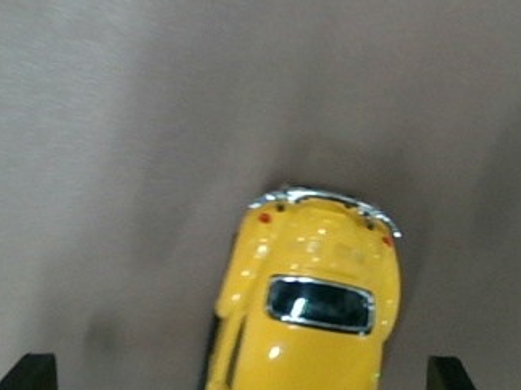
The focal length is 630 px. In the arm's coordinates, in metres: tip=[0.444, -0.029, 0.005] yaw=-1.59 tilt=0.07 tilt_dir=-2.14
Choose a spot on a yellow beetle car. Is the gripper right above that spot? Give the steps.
Yellow beetle car: pixel (305, 308)
Where the gripper would land: (244, 370)
Offset right in the image ~ 0.015 m
Offset up in the image ~ 0.025 m
Image right, in the arm's axes = (cos(yaw), sin(yaw)) = (cos(-1.59), sin(-1.59)) = (-0.019, -1.000)
Image up, in the arm's axes = (-sin(yaw), cos(yaw)) = (1.000, -0.019)
Move = offset right * image right + offset up * image up = 0.015 * (-0.019, -1.000) + 0.025 * (1.000, -0.019) = (0.025, -0.015) m
Target = tip + move = (0.444, -0.029) + (0.025, -0.015) = (0.469, -0.044) m
Length of the move = sqrt(0.025**2 + (-0.015)**2) = 0.029 m
Lined up (within 0.02 m)? 0.029 >= 0.02, so no
